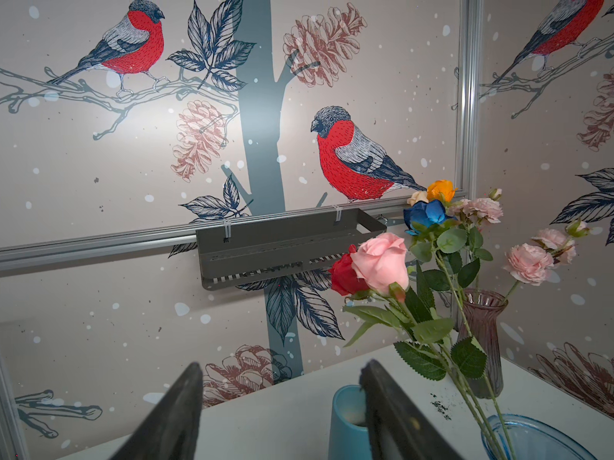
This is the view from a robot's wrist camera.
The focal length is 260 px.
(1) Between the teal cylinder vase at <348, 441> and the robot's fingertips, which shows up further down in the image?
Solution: the teal cylinder vase at <348, 441>
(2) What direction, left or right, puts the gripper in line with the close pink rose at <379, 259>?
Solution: right
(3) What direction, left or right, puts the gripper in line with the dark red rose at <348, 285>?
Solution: right
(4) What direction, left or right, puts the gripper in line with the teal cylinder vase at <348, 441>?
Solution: right
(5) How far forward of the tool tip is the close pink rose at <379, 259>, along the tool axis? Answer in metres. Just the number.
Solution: 0.147
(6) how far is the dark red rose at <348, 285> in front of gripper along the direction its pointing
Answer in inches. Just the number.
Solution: 6.7
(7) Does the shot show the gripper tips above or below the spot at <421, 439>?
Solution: above
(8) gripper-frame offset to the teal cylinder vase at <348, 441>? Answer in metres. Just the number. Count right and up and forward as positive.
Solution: 0.086, -0.284, 0.112
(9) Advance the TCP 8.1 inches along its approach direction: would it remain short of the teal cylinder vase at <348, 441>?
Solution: nope
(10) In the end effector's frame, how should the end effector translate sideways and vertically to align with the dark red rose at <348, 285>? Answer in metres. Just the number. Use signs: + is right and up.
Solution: 0.078, -0.100
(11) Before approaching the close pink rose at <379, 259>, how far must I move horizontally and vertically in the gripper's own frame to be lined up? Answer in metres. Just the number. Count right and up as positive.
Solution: 0.097, -0.053
